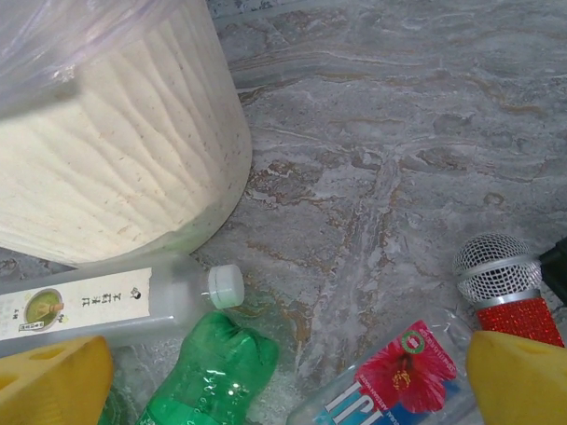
The point at (385, 10) lies at roughly 0.389 meters from the camera.
Out of the point at (439, 139) and the point at (213, 81), the one further from the camera is the point at (439, 139).
In camera coordinates, the point at (560, 133) has a depth of 0.292 meters.
Checking the point at (394, 251) against the point at (31, 369), the farther from the camera turns out to be the point at (394, 251).
The actual distance between the point at (385, 10) and the point at (394, 251) is close to 0.271 meters.
Straight-line distance, the point at (463, 131) to the point at (213, 81): 0.214 meters.
The camera is separated from the point at (463, 131) by 0.310 meters.
